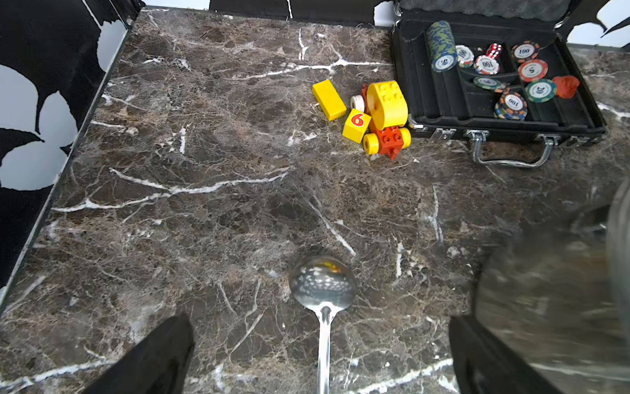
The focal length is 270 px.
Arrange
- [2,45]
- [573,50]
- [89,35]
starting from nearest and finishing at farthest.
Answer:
[2,45]
[89,35]
[573,50]

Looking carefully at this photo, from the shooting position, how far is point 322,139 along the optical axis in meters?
0.38

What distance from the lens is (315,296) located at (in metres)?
0.27

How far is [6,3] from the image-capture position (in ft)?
0.98

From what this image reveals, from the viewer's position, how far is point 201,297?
0.30 m

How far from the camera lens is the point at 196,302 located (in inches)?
11.86

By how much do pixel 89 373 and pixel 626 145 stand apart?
76.0 centimetres

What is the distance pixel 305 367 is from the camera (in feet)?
0.94

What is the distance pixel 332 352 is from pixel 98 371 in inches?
9.01

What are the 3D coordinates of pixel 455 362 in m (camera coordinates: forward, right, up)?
(0.096, 0.049, -0.053)

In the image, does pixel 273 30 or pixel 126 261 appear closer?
pixel 126 261

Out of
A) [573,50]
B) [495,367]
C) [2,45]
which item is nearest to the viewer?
[495,367]

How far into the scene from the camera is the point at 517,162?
0.38 m

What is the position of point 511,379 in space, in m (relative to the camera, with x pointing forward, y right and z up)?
(0.070, 0.049, -0.043)

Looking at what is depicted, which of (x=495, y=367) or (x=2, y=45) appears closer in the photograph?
(x=495, y=367)

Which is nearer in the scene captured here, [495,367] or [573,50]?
[495,367]

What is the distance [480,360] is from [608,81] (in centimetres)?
65.2

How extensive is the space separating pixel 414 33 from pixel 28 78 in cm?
55.7

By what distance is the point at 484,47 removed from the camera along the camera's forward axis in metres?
0.45

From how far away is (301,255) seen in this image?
0.32 meters

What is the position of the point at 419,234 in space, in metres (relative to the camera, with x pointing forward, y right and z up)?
(0.340, 0.132, -0.043)

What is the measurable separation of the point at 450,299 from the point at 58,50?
602 mm

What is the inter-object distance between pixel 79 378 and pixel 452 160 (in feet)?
1.60
